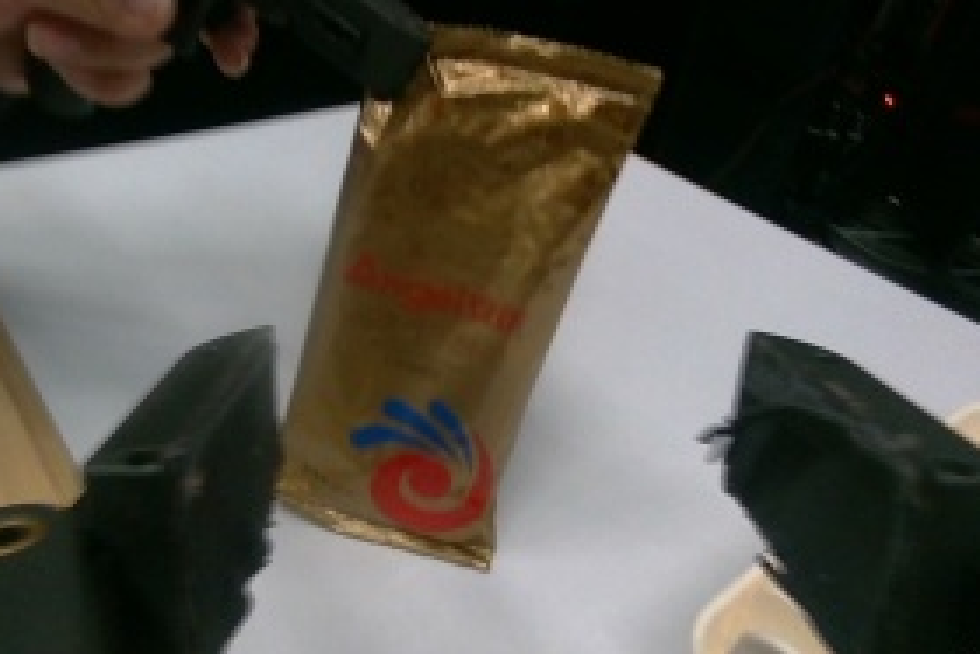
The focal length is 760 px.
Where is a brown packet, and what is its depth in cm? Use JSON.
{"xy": [488, 155], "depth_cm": 23.5}
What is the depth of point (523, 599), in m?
0.292
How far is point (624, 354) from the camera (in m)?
0.423
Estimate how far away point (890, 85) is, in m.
1.921
